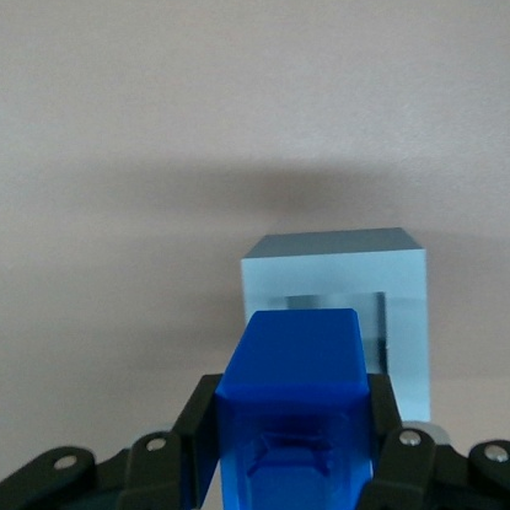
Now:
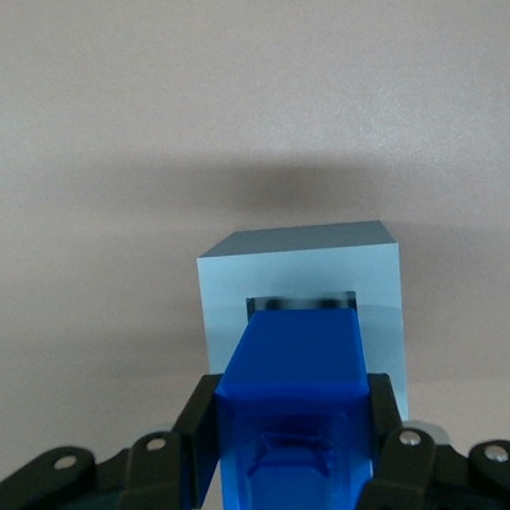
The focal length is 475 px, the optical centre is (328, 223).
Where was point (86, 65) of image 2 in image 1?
[132, 78]
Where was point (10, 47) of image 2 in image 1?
[62, 60]
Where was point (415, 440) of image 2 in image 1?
on the gripper
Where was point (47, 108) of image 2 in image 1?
[94, 117]
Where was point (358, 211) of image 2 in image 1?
[381, 219]
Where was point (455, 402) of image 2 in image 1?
[467, 399]
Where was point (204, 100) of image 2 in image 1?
[241, 112]
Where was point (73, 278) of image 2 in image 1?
[112, 276]
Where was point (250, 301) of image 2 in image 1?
[288, 299]
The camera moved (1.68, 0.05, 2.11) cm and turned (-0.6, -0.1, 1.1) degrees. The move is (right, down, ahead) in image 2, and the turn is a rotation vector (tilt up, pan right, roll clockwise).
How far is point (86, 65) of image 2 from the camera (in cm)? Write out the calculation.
Same point in image 1: (132, 78)
Lens distortion: small
Without the rotation = (132, 78) rotated by (0.6, 0.1, -1.1) degrees = (130, 76)
Shift in x = 130 - 86 = 44 px
Pixels from centre = 130 - 328 = -198 px
Depth = (focal length * move right - pixels from centre * move ahead) / shift = (475 * 1.68 - (-198) * 2.11) / 44 = (798 - (-417.78)) / 44 = 1215.78 / 44 = 27.6 cm
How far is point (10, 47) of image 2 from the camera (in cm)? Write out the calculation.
Same point in image 1: (62, 60)
Lens distortion: small
Without the rotation = (62, 60) rotated by (0.6, 0.1, -1.1) degrees = (59, 60)
Shift in x = 59 - 10 = 49 px
Pixels from centre = 59 - 328 = -269 px
Depth = (focal length * move right - pixels from centre * move ahead) / shift = (475 * 1.68 - (-269) * 2.11) / 49 = (798 - (-567.59)) / 49 = 1365.59 / 49 = 27.9 cm
